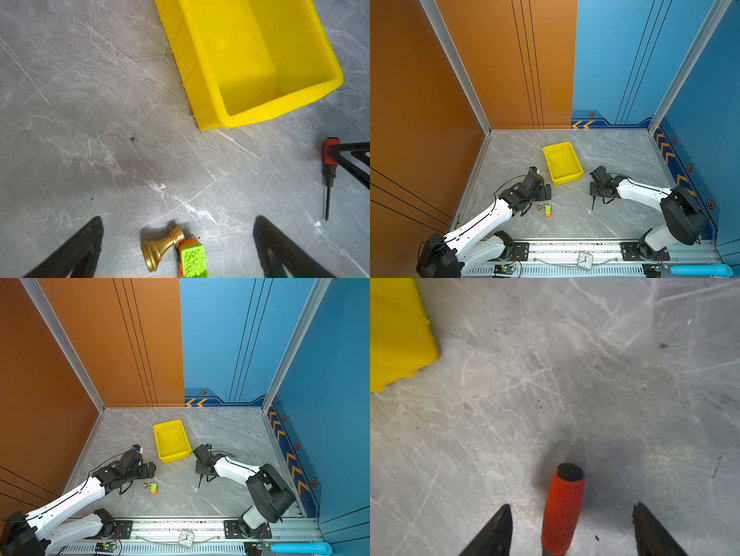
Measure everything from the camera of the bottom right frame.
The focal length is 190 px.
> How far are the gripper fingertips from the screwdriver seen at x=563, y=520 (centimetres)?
I'd put it at 0.5 cm.
